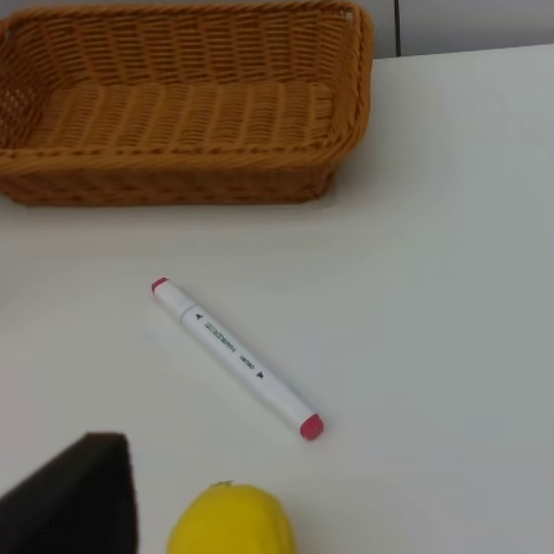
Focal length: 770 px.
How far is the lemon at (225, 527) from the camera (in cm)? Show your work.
Physical span: about 5.2 cm
Edge pixels: (174, 527), (291, 527)
Span in pixels = 291 - 174 = 117 px
Distance from the camera = focal length * physical span / span in pixels = 770 * 5.2 / 117 = 34.2 cm
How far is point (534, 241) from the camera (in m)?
0.507
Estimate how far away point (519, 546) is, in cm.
37.6
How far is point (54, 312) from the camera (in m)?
0.487
